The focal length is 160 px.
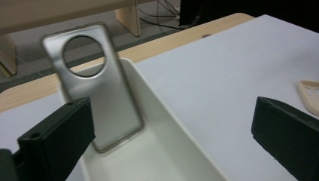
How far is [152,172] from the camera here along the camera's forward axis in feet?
0.712

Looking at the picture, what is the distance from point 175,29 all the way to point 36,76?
4.788 feet

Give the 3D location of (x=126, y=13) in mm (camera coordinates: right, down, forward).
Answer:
(-368, -848, 1801)

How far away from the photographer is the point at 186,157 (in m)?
0.180

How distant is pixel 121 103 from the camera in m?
0.230

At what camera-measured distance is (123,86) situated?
22.9cm

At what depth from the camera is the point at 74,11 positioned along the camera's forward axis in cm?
137.5

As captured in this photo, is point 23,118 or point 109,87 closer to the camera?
point 109,87

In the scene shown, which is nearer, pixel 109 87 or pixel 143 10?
pixel 109 87

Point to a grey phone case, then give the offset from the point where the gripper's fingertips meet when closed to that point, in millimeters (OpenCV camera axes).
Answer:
(93,86), offset (-94, -13, 97)

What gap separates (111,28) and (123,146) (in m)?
1.944

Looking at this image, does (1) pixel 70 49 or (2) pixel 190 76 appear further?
(1) pixel 70 49

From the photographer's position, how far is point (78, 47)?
1694 millimetres

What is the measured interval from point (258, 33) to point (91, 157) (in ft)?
1.740

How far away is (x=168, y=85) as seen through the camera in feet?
1.090

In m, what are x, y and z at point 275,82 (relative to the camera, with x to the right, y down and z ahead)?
(0.243, -0.017, 0.338)

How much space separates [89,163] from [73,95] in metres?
0.093

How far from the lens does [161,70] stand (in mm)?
367
